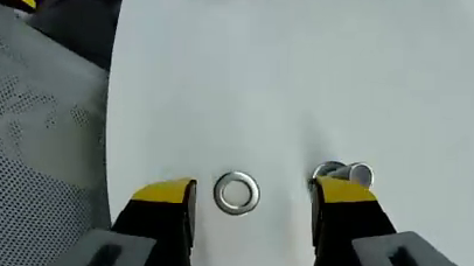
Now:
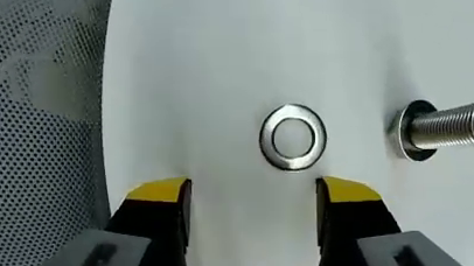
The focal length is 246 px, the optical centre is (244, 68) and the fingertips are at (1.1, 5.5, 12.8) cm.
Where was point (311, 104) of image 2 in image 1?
[248, 170]
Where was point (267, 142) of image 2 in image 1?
[219, 196]
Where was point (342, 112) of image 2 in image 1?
[271, 173]
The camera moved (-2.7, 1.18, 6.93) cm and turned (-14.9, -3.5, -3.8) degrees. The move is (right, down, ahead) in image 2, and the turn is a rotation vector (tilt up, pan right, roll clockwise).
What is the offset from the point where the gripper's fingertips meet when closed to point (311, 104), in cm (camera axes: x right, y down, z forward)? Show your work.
In image 1: (248, 170)
Lens distortion: small
Without the rotation = (248, 170) rotated by (14.9, 3.5, 3.8) degrees = (258, 102)
Disparity in x = 258 − 311 = -53 px
Pixels from centre = 258 − 244 = 14 px
Depth = (focal length × move right − pixels from centre × move ahead) ÷ disparity = (246 × (-2.7) − 14 × 6.93) ÷ (-53) = (-664.2 − 97.02) ÷ (-53) = -761.22 ÷ (-53) = 14.4 cm
Right of the camera = (x − centre x) × depth ÷ focal length = (311 − 244) × 14.4 ÷ 246 = 3.9 cm
Down from the camera = (y − centre y) × depth ÷ focal length = (104 − 68) × 14.4 ÷ 246 = 2.1 cm
Offset = (right, down, depth) − fingertips = (3.9, 2.1, 14.4) − (1.1, 5.5, 12.8) = (2.8, -3.4, 1.6) cm
Between the fingers? no
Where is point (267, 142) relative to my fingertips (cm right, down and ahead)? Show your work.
In image 1: (219, 196)
Lens distortion: too large to triangulate
Depth ≈ 13.2 cm
Right of the camera = (x − centre x) × depth ÷ focal length = (267 − 244) × 13.2 ÷ 246 = 1.2 cm
Down from the camera = (y − centre y) × depth ÷ focal length = (142 − 68) × 13.2 ÷ 246 = 4.0 cm
Offset = (right, down, depth) − fingertips = (1.2, 4.0, 13.2) − (1.1, 5.5, 12.8) = (0.1, -1.5, 0.4) cm
Between the fingers? maybe
